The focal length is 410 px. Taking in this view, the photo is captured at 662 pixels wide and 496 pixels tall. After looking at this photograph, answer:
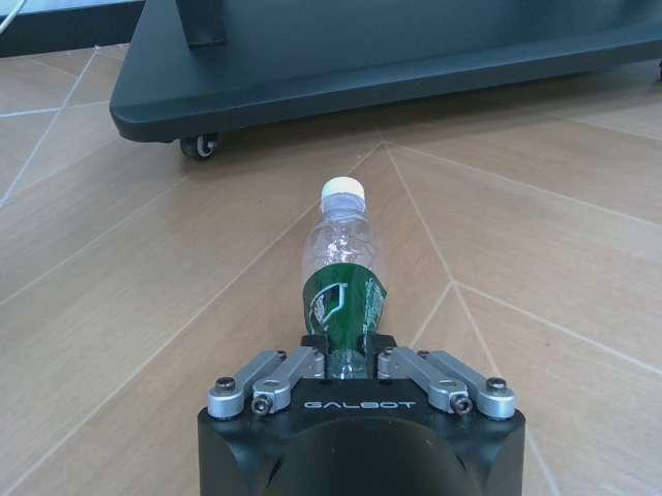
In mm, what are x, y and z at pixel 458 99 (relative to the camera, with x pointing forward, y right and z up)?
(486, 159, 183)

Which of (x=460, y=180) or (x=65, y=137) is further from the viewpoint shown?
(x=65, y=137)

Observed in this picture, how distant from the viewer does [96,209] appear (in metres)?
0.390

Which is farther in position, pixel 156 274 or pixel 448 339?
pixel 156 274

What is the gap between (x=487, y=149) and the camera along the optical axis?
1.359ft

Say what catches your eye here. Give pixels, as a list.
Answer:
- green label (341, 272)

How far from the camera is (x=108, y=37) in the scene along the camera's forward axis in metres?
0.697

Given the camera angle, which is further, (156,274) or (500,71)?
(500,71)

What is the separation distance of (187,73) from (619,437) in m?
0.431

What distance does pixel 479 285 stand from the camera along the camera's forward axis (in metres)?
0.298

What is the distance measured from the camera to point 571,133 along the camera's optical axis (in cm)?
42.3

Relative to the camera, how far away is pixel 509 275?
0.303 metres

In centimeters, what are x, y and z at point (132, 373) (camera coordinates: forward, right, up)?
(26.7, -12.8, -8.1)

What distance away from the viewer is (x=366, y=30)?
43.1 cm

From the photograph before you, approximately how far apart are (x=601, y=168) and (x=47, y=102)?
68.9cm

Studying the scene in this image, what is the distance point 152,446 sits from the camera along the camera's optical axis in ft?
0.766

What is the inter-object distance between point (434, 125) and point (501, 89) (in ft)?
0.393

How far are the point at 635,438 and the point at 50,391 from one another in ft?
1.154
